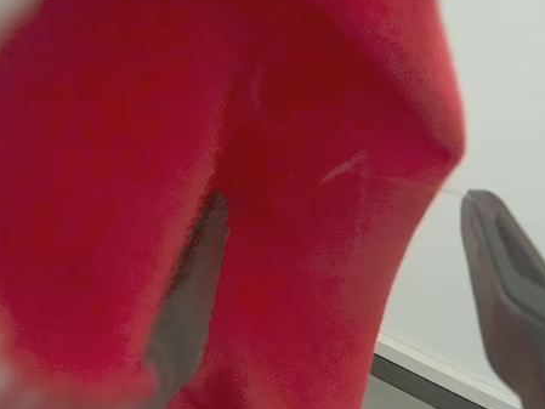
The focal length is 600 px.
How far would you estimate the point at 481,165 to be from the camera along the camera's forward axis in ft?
2.002

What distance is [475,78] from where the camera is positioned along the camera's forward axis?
58.4 centimetres

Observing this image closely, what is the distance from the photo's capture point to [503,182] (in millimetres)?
599

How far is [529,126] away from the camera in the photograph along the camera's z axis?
56.6 centimetres
